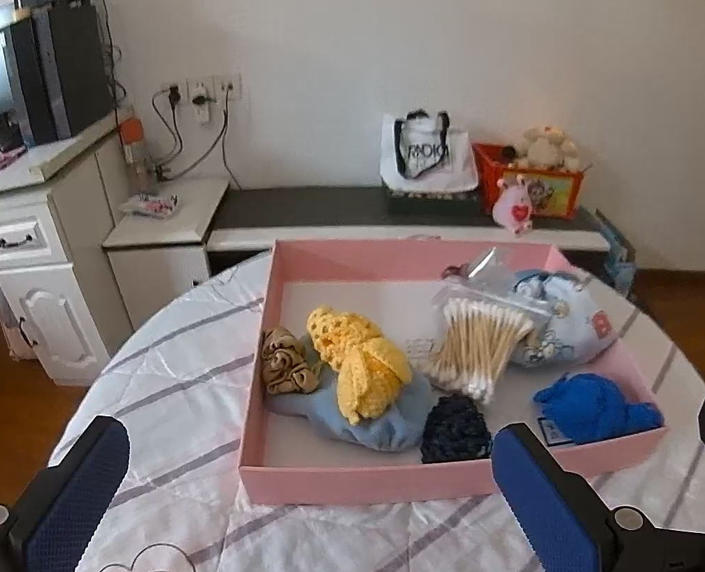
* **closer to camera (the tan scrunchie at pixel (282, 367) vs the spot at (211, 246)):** The tan scrunchie at pixel (282, 367).
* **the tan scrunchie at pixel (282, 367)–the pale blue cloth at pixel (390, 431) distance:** 11 cm.
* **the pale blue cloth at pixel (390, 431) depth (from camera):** 31 cm.
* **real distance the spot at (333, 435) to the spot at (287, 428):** 4 cm.
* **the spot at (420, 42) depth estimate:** 120 cm.
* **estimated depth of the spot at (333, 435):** 32 cm.
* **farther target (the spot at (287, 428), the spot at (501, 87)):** The spot at (501, 87).
